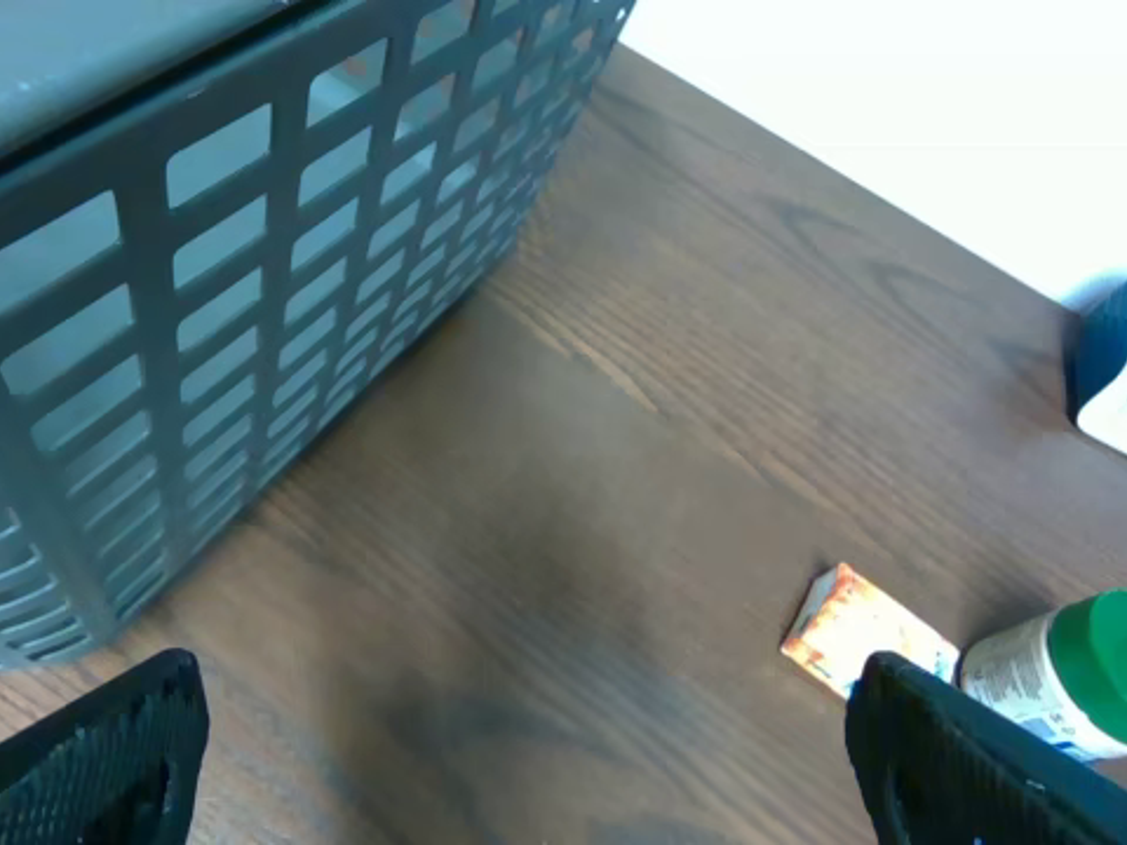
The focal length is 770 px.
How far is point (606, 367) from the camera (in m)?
0.444
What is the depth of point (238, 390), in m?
0.225
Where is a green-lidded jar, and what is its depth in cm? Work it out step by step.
Location: (1097, 672)
Opposite edges: (1071, 605), (1108, 756)
Size in the image = √((1108 − 1071)² + (756 − 605)²) = 155 px
True size ≈ 6.6 cm
Distance = focal length × true size ÷ size in the image = 770 × 6.6 ÷ 155 = 32.8 cm
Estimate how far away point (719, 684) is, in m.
0.361
